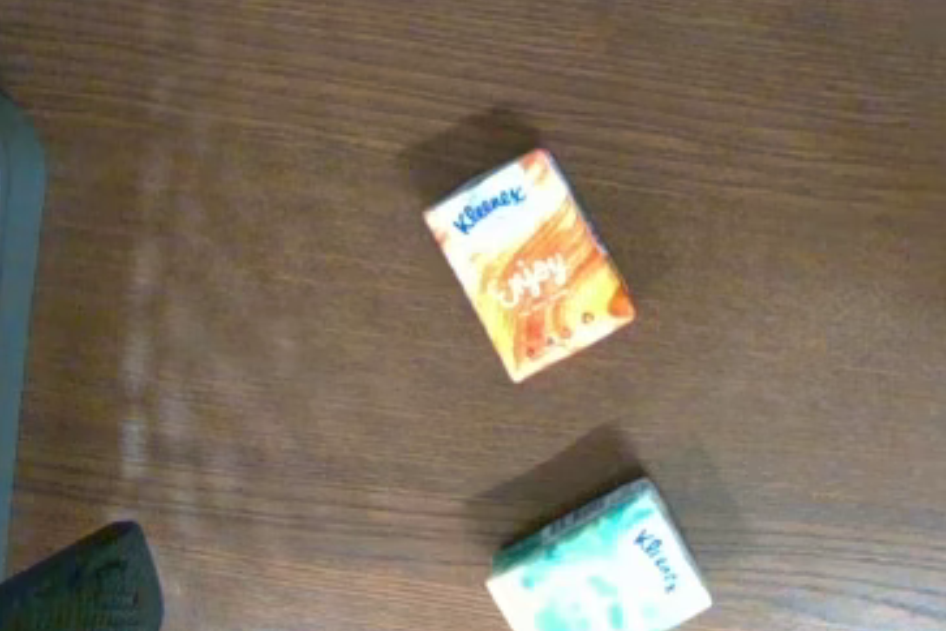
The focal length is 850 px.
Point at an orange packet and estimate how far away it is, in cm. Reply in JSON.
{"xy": [514, 235], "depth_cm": 31.9}
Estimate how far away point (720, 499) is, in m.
0.351
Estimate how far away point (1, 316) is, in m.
0.330
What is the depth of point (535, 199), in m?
0.320
